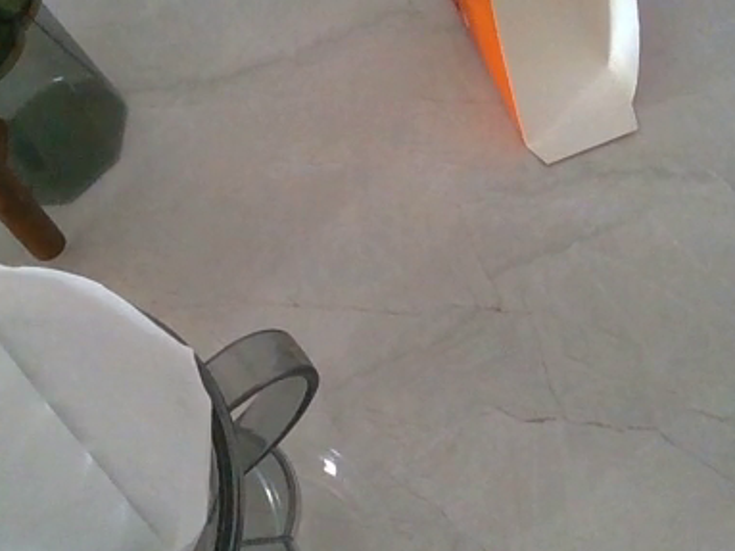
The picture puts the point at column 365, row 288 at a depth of 366 millimeters.
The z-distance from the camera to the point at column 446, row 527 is 312 millimeters.
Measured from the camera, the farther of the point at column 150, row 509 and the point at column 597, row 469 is the point at column 597, row 469.
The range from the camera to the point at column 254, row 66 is 439 millimeters.
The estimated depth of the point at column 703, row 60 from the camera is 384 millimeters.
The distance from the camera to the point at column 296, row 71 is 431 millimeters.
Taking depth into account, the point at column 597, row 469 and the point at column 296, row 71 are 264 millimeters apart.
